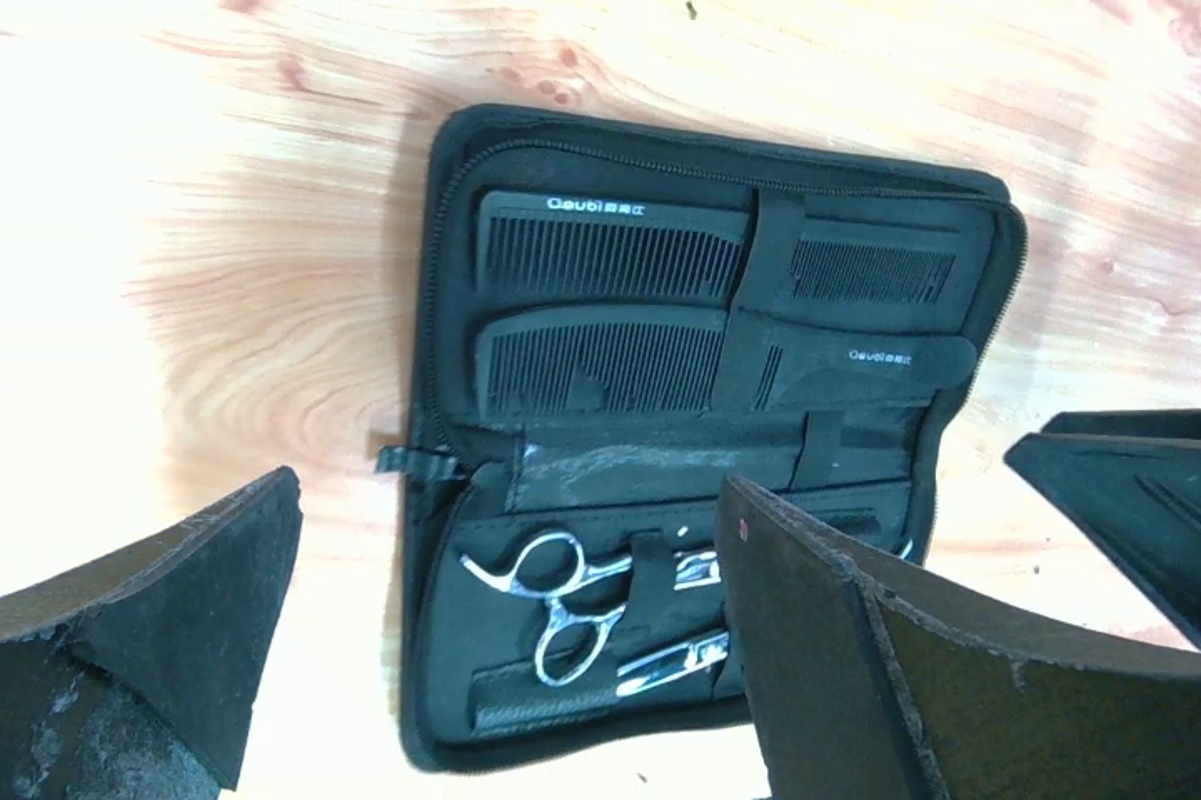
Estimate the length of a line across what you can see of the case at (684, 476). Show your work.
Actual size: about 21.2 cm
Edges: (648, 733), (732, 139)
Apparent size = sqrt((732 - 648)^2 + (733 - 139)^2) = 600 px
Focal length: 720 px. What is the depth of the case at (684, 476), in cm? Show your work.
Depth = focal length * actual size / apparent size = 720 * 21.2 / 600 = 25.4 cm
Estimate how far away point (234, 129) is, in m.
0.183
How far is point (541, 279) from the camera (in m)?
0.211
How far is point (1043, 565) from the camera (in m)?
0.359
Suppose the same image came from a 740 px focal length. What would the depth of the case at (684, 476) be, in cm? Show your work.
Depth = focal length * actual size / apparent size = 740 * 21.2 / 600 = 26.1 cm
